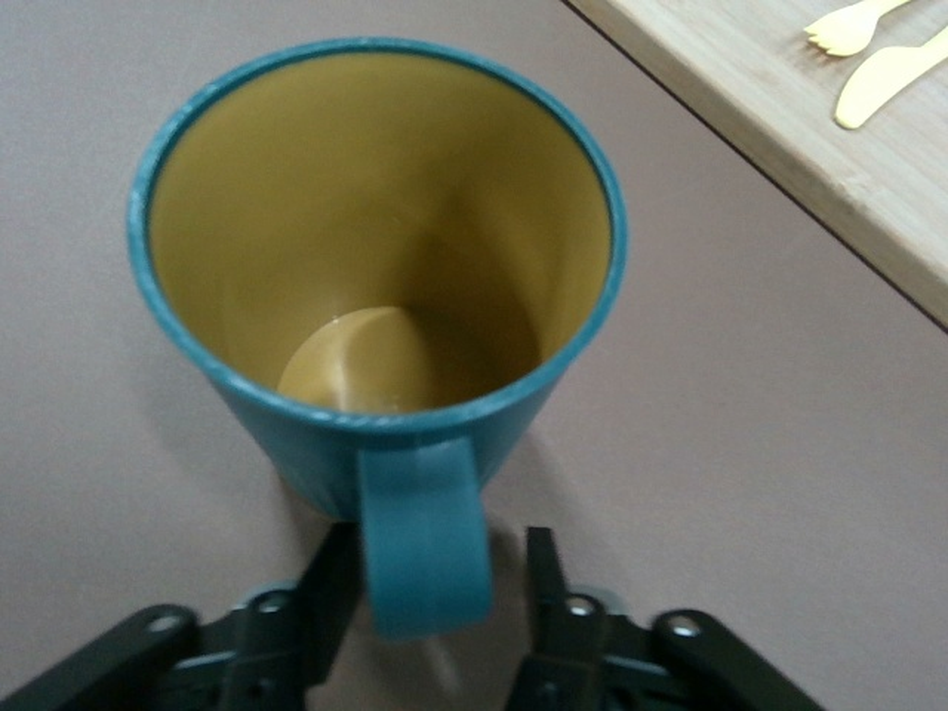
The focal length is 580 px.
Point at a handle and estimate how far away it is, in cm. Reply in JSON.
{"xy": [422, 511], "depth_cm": 8.8}
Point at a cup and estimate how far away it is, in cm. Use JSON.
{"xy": [376, 228], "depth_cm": 15.6}
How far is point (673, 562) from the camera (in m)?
0.170
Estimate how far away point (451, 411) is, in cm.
8.2
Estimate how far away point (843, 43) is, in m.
0.274
